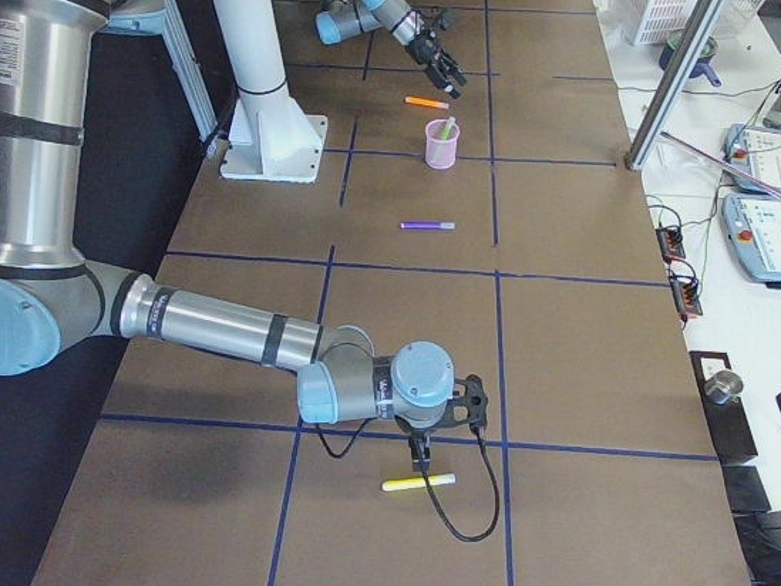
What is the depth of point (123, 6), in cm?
63.9
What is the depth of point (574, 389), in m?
1.073
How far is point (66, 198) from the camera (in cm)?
59.1
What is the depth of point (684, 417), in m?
1.037
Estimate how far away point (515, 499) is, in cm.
95.0
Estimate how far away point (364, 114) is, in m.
1.569
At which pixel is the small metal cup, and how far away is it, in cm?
(724, 386), 109.3 cm
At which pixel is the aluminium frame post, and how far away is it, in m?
(700, 23), 1.099 m
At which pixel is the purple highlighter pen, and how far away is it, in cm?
(404, 225), 131.9 cm
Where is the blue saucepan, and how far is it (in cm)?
(702, 70), 176.6 cm
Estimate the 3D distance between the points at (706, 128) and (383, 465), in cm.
151.0
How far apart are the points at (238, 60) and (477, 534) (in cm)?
111.5
